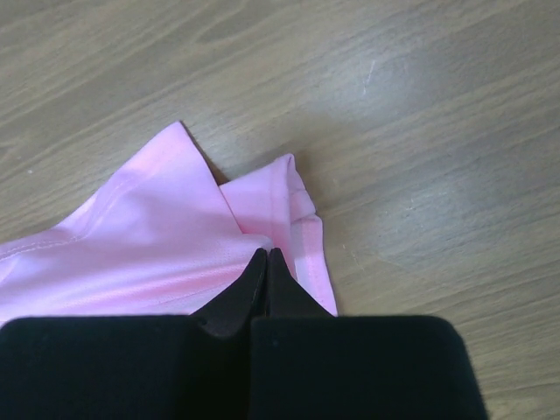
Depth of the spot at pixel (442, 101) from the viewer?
7.3 inches
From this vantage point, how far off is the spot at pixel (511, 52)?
7.0 inches
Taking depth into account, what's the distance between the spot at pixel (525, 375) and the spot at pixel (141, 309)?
9.9 inches
